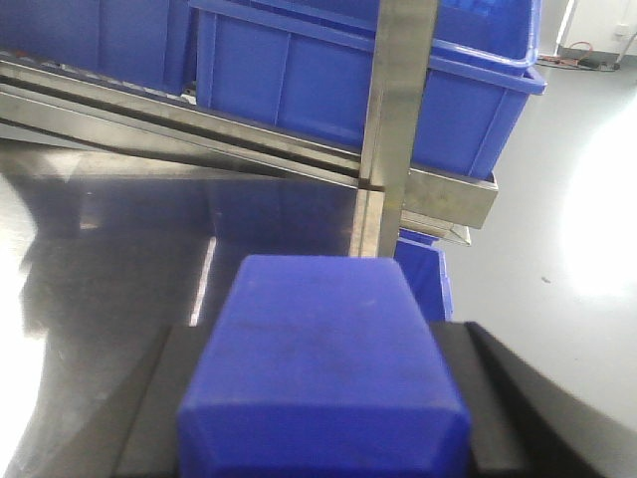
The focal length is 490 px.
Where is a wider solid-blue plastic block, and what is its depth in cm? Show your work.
Location: (321, 380)
Endpoints: (198, 366), (446, 366)
Size in pixels = 446 − 198 = 248 px
Real size ≈ 3.9 cm
Distance = focal length × real size / size in pixels = 490 × 3.9 / 248 = 7.7 cm
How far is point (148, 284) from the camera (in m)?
0.463
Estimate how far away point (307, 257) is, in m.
0.115
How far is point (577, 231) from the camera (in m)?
1.981
